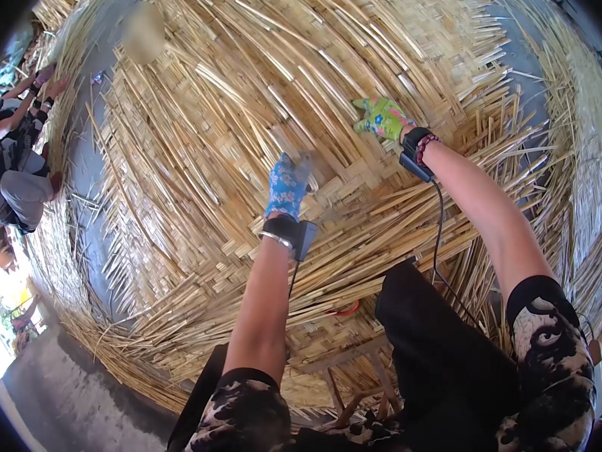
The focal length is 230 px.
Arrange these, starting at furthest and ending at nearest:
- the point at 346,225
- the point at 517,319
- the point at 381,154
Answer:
the point at 346,225 → the point at 381,154 → the point at 517,319

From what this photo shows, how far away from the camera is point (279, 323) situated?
11.61 inches

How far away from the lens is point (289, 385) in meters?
0.706

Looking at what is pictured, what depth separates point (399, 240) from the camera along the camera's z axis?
43.8 cm

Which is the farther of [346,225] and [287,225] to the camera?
[346,225]

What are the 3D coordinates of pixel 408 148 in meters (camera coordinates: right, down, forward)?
(0.164, -0.121, 0.314)

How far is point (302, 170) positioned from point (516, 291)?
33.8 cm

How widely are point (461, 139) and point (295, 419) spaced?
3.972ft

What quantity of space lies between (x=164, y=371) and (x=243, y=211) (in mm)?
996

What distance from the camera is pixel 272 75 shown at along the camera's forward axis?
0.420 metres

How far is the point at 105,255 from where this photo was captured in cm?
65.1

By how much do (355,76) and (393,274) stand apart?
409 mm

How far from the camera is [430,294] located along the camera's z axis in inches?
11.31

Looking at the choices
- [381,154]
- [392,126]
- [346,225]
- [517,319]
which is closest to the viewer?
[517,319]

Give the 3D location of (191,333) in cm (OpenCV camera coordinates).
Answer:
(-34.8, 33.7, 61.4)

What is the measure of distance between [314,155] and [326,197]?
0.088m

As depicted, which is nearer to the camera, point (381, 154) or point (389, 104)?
point (389, 104)

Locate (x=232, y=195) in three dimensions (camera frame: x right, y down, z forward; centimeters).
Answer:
(-15.5, -7.0, 50.6)

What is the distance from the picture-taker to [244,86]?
1.447 feet

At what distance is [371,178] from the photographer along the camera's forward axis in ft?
1.466

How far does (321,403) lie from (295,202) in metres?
0.832

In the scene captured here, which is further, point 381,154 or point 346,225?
point 346,225

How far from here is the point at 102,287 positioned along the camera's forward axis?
0.731 meters
